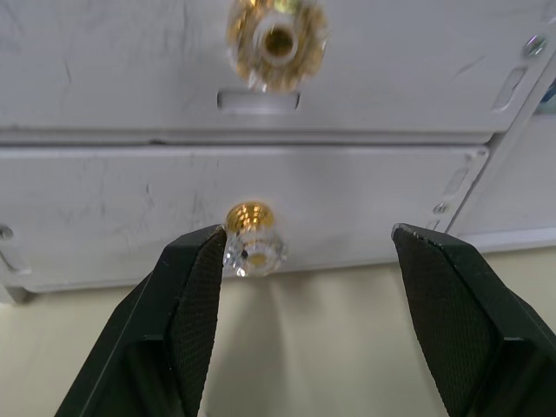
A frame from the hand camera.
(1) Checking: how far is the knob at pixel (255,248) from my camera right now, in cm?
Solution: 9.5 cm
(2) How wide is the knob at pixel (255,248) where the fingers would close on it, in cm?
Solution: 1.6 cm
